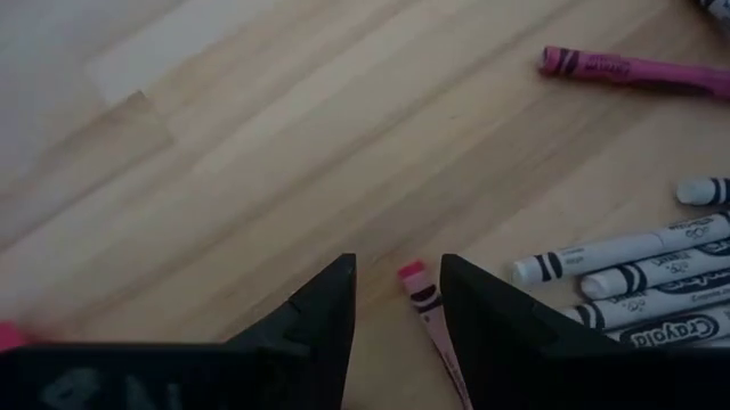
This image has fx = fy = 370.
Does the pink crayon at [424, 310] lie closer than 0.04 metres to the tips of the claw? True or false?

true

